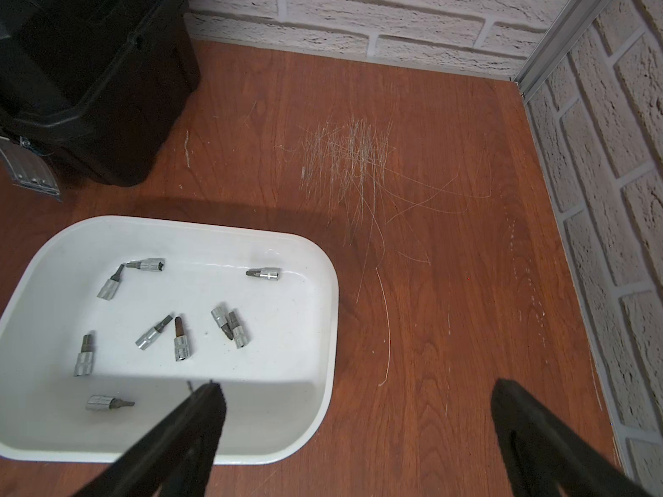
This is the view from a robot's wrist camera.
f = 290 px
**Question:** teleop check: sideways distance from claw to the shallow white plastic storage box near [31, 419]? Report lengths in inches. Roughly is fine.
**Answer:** From here, 10 in left.

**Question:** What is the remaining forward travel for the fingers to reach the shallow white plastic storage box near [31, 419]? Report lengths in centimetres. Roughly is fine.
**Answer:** Looks like 7 cm.

